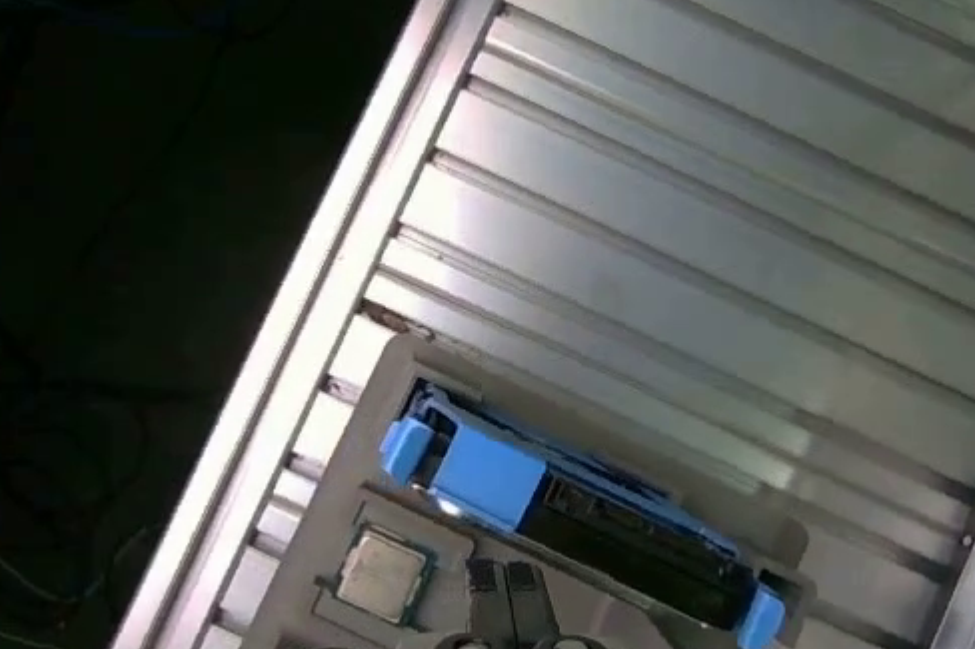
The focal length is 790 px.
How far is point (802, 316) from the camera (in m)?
0.38
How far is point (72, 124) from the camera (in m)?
1.20
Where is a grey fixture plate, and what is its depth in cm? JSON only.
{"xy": [300, 546], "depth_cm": 35.9}
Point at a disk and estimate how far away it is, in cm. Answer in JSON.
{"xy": [610, 506], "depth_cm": 22.0}
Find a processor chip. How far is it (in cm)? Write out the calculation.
Position in the image: (380, 574)
Edges: (347, 557), (423, 593)
Apparent size = √((423 - 347)² + (593 - 557)²) = 84 px
True size ≈ 3.7 cm
Distance = focal length · true size / apparent size = 790 · 3.7 / 84 = 34.8 cm
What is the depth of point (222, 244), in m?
1.20
